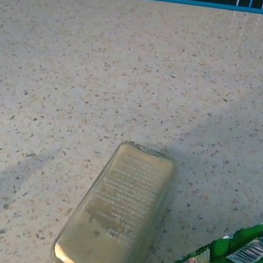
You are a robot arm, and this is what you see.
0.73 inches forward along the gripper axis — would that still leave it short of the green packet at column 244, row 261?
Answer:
yes
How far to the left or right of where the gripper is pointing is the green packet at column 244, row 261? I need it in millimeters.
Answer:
right by 51 millimeters
